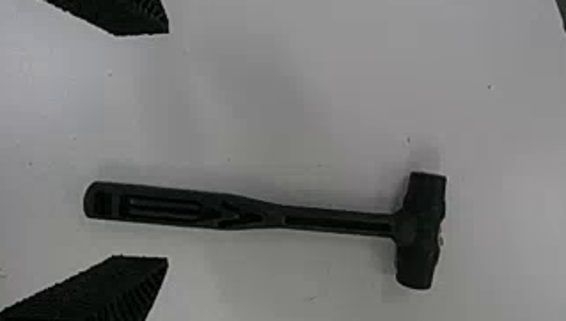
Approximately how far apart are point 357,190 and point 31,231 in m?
0.190

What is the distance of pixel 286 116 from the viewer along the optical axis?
233 millimetres

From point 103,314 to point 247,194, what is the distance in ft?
0.325

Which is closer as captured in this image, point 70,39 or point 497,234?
point 70,39

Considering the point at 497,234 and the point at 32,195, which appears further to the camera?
the point at 497,234

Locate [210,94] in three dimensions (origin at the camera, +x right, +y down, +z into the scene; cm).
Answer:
(-4.2, -3.9, 22.8)

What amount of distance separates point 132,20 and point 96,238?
12.5cm

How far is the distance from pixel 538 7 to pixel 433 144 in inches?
4.61

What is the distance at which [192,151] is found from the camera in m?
0.230

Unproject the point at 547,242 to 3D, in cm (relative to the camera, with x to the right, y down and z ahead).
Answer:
(18.4, 5.7, 25.5)

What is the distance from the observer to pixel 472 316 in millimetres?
255

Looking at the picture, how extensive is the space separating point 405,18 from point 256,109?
109mm

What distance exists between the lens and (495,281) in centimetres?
25.4

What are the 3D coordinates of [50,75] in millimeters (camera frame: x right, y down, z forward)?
(-128, -48, 220)

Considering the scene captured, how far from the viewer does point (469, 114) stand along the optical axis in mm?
242

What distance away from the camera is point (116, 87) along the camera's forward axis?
22.4cm

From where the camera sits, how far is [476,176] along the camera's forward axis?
0.246m

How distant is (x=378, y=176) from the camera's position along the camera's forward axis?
0.791ft

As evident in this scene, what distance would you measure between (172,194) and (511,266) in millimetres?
227

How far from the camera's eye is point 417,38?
0.235 meters
